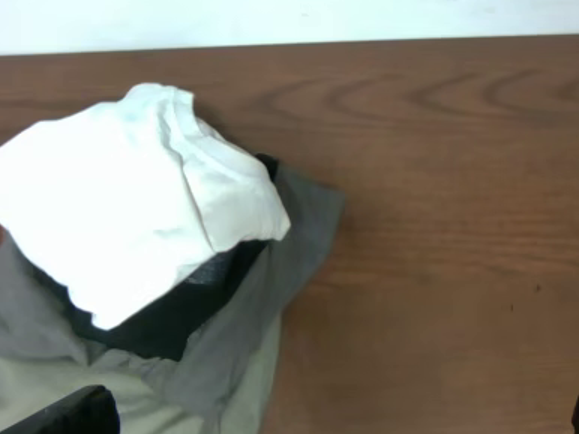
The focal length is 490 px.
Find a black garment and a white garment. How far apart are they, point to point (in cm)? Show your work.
Black garment: pixel (153, 334), depth ≈ 38.4 cm
White garment: pixel (123, 192), depth ≈ 37.6 cm
Difference in the image plane ≈ 11.3 cm
Depth difference = 38.4 - 37.6 = 0.8 cm
Total distance = √(difference in the image plane² + depth difference²) = √(11.3² + 0.8²) = 11.3 cm
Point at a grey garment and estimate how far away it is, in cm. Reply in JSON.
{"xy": [6, 323], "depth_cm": 41.0}
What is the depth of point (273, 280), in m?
0.47
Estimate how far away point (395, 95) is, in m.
0.63
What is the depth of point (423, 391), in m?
0.47
